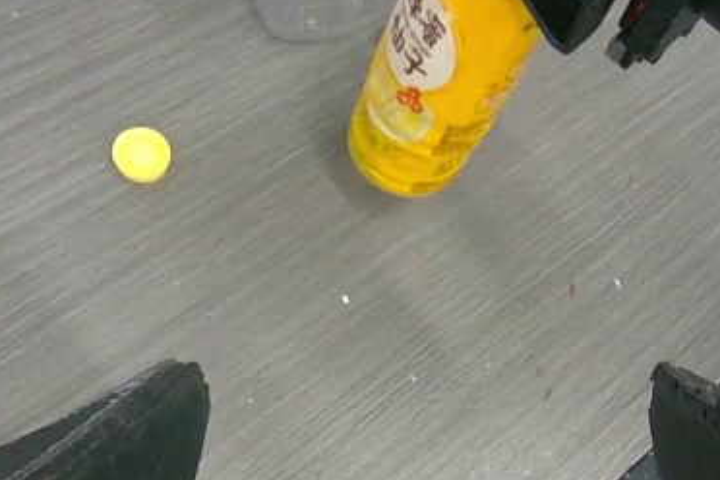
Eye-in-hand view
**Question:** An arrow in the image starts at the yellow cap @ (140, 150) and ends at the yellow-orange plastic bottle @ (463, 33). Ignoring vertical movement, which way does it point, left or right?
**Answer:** right

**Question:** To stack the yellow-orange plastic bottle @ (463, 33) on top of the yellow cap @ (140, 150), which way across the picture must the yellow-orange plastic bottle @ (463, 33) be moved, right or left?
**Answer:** left

